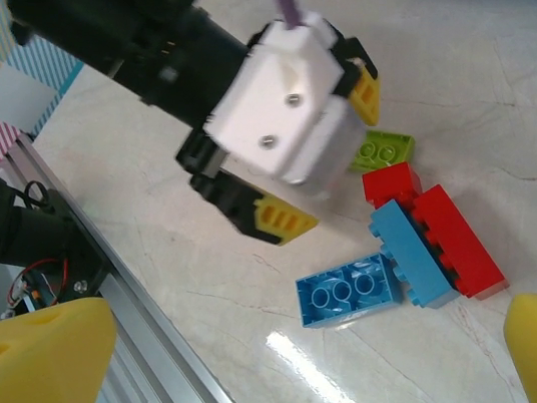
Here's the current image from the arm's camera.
Determine the physical width of the short blue brick at 350,291. Answer in a sentence.

To grasp the short blue brick at 350,291, the gripper must open about 3.4 cm.

Measure how far the red lego at 450,236 and the short blue brick at 350,291 are from each other. Answer in a sentence.

The distance of the red lego at 450,236 from the short blue brick at 350,291 is about 7.1 cm.

If you measured the short blue brick at 350,291 with a tape, what would you get along its longest side? Answer in a sentence.

The longest measurement of the short blue brick at 350,291 is around 6.6 cm.

